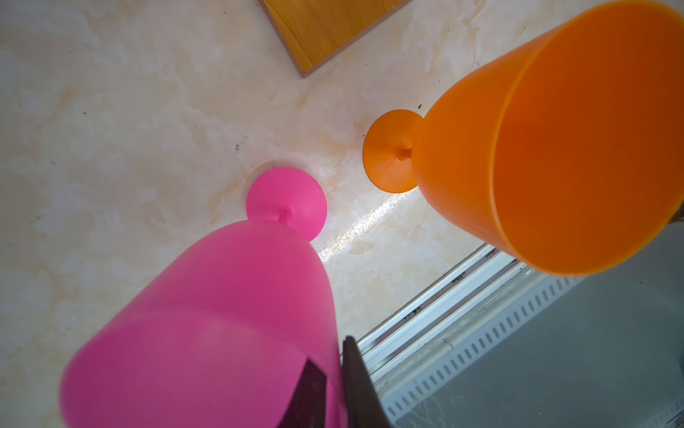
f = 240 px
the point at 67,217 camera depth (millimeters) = 205
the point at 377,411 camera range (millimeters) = 60
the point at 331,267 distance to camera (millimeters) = 256
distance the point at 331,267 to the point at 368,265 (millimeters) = 41
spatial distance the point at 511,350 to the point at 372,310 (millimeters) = 211
